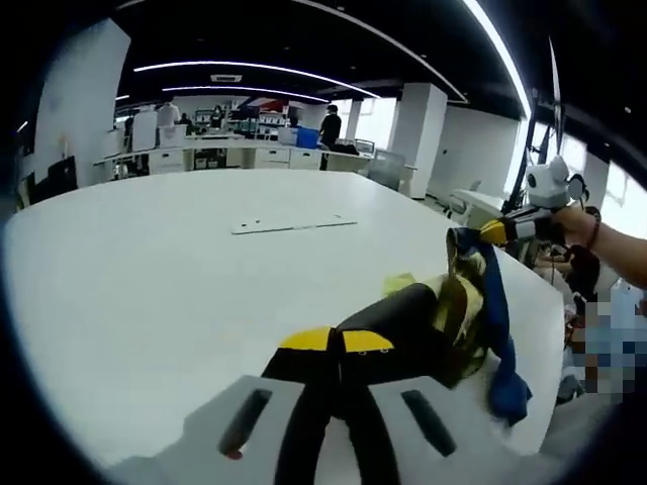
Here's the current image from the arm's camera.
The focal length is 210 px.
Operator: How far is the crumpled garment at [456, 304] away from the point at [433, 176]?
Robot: around 536 cm
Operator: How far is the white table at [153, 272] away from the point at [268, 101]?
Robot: around 701 cm
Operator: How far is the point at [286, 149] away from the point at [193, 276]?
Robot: around 217 cm
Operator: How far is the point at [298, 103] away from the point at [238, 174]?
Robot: around 663 cm
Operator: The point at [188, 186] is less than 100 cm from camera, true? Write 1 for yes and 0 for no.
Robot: 1
